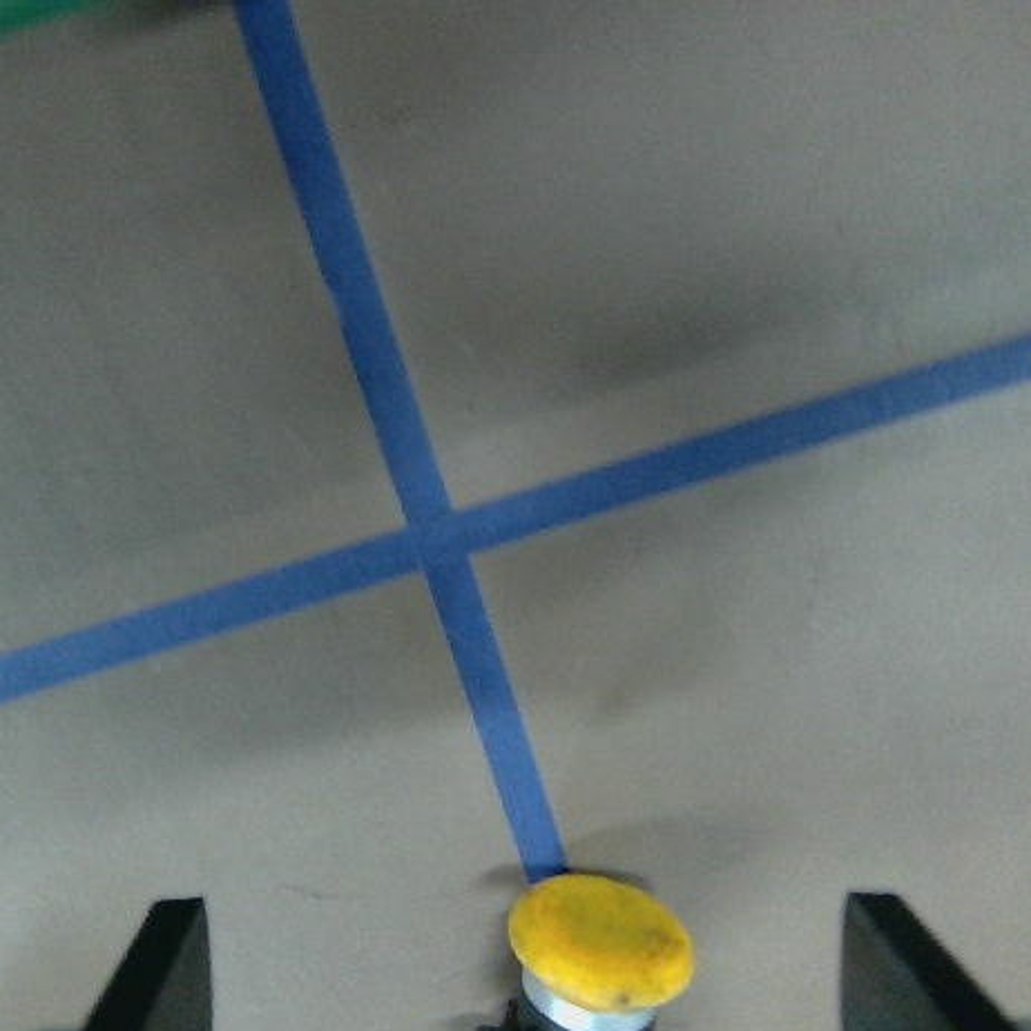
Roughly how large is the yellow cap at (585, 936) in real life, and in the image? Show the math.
Physical size ≈ 3.7 cm
Opposite edges: (517, 902), (685, 986)
Size in pixels = √((685 - 517)² + (986 - 902)²) = 188 px
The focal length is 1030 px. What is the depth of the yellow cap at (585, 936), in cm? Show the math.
Depth = focal length · physical size / size in pixels = 1030 · 3.7 / 188 = 20.3 cm
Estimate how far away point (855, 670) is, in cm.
21.9
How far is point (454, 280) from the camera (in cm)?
19.8
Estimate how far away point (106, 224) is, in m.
0.19
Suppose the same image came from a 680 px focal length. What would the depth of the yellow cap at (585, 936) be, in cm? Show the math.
Depth = focal length · physical size / size in pixels = 680 · 3.7 / 188 = 13.4 cm
